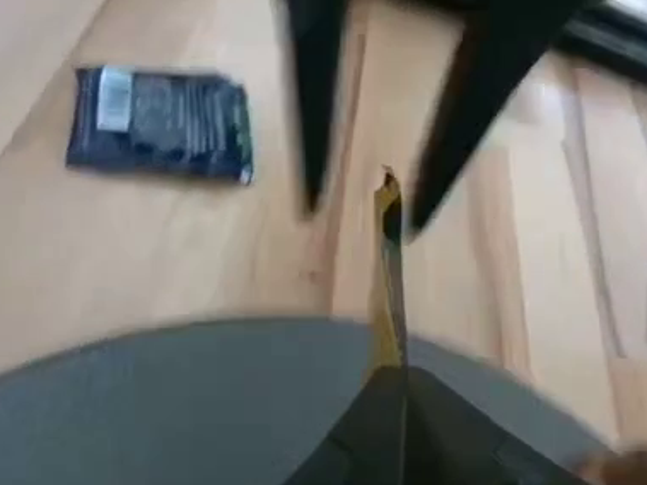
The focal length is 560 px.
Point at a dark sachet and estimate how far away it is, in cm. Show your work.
Pixel: (161, 122)
Edge pixels: (74, 114), (249, 130)
Size in the image = √((249 - 74)² + (130 - 114)²) = 176 px
Actual size ≈ 7.2 cm
Depth = focal length × actual size / size in the image = 560 × 7.2 / 176 = 22.9 cm
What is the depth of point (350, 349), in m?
0.214
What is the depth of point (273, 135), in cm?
26.7
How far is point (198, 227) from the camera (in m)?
0.226
